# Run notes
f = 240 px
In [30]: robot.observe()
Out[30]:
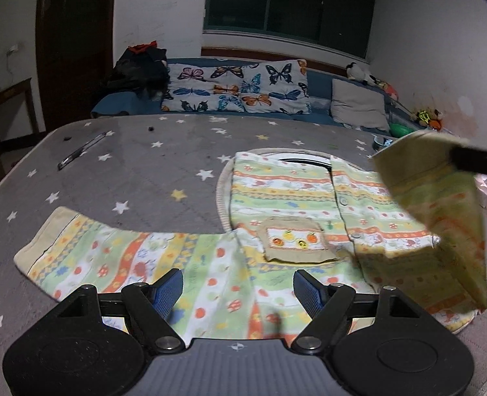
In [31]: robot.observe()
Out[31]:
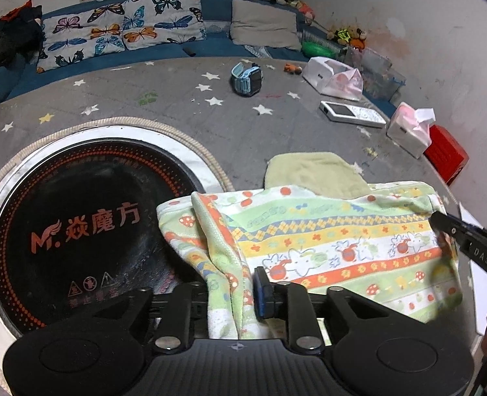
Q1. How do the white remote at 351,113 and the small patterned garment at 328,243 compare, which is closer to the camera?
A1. The small patterned garment

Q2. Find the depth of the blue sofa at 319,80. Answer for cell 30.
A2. Roughly 6.2 ft

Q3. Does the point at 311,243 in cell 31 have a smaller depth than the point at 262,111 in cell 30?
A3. Yes

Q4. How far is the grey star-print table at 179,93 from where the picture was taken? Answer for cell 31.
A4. Roughly 1.1 ft

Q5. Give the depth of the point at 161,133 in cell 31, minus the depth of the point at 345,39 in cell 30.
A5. -7.0 ft

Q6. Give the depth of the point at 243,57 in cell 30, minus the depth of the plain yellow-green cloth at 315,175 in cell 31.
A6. 5.8 ft

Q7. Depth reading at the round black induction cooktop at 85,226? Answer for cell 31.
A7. Roughly 0.6 ft

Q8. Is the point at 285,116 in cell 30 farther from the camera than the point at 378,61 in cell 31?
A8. Yes

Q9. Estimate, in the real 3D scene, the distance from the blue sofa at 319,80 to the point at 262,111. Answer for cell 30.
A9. Roughly 2.2 ft

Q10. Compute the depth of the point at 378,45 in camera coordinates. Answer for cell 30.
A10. Roughly 7.3 ft

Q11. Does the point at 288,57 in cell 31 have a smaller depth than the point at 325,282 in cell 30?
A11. No

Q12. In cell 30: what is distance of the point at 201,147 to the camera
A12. Roughly 1.4 ft

